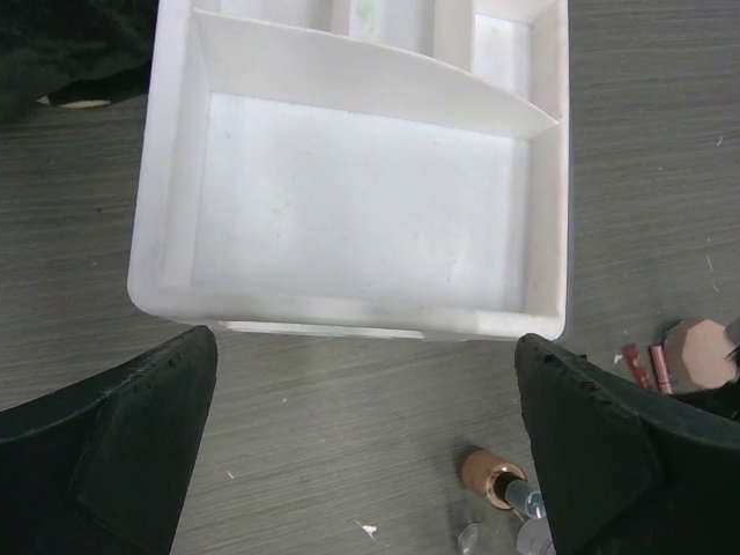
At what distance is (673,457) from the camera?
0.071 meters

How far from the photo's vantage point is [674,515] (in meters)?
0.070

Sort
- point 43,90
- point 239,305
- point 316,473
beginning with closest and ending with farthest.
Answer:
point 239,305 → point 43,90 → point 316,473

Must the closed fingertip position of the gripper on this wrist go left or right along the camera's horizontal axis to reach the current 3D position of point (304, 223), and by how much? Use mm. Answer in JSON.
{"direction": "left", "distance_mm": 26}

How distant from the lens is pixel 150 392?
104 millimetres

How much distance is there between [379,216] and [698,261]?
447mm

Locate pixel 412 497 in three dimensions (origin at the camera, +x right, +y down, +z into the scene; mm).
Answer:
(35, 186, 419)

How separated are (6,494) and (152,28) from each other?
0.333 metres

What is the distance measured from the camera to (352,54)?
0.603ft

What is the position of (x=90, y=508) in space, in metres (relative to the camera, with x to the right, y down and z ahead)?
(-0.046, 0.038, 0.082)

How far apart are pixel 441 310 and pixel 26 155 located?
0.368 meters

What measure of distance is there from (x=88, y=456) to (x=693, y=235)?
586 mm

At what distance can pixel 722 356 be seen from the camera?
0.471 meters

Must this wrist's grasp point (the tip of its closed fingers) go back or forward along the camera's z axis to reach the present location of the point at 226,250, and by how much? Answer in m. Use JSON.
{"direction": "forward", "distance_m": 0.056}

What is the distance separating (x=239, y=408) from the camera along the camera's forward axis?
396 millimetres

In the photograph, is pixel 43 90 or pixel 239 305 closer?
pixel 239 305

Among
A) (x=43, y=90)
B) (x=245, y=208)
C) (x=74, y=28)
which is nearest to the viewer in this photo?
(x=245, y=208)

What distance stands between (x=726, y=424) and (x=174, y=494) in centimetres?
11.3

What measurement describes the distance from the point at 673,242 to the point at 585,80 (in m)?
0.189

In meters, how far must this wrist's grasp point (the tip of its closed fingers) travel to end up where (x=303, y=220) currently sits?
0.083

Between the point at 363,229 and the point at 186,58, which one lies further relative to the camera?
the point at 363,229

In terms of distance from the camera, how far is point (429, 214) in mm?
229

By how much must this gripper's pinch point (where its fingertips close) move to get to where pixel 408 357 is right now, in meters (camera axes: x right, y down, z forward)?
(0.036, 0.051, 0.283)

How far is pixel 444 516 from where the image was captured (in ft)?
1.387

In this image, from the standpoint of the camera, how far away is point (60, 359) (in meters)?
0.371

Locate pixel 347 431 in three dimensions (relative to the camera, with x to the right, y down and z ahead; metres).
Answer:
(-0.019, 0.128, 0.413)

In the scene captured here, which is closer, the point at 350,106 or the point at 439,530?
the point at 350,106
